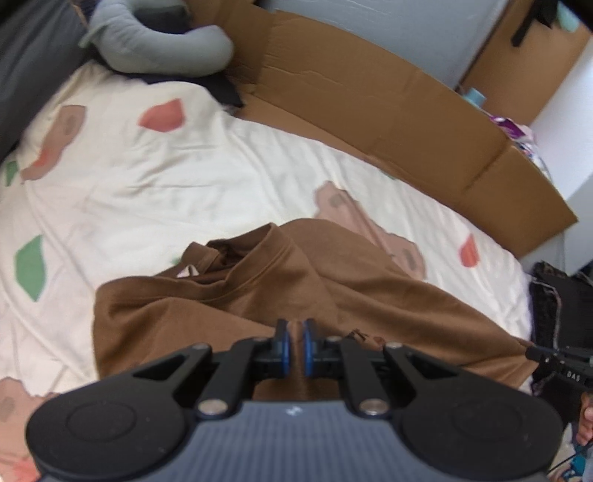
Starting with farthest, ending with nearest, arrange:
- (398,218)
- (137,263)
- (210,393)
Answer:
(398,218) → (137,263) → (210,393)

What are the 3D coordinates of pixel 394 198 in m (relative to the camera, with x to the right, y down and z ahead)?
(0.172, -0.103, 0.446)

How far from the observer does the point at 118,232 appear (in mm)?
255

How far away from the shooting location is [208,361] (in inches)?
3.37

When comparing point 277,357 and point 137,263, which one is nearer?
point 277,357

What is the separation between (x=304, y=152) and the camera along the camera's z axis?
1.387 ft

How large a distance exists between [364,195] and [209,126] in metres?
0.265

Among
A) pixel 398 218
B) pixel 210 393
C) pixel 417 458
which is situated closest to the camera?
pixel 417 458

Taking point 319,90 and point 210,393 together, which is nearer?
point 210,393

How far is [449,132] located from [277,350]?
1.723 feet

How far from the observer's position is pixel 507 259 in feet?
1.485

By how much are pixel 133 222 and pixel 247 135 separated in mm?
230

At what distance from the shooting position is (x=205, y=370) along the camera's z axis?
0.082 metres

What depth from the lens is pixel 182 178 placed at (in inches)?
12.48

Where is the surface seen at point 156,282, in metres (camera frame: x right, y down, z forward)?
(-0.103, 0.019, 0.186)

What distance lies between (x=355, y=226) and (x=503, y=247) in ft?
1.368

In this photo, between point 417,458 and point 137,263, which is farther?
point 137,263

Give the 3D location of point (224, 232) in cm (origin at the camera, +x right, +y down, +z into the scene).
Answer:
(-7.9, -2.8, 30.0)

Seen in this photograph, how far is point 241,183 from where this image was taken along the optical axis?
0.345 m

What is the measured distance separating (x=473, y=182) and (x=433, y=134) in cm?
13.1

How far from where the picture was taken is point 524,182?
38.7cm

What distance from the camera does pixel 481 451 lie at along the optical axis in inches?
1.36

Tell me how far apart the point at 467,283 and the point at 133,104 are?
600 millimetres
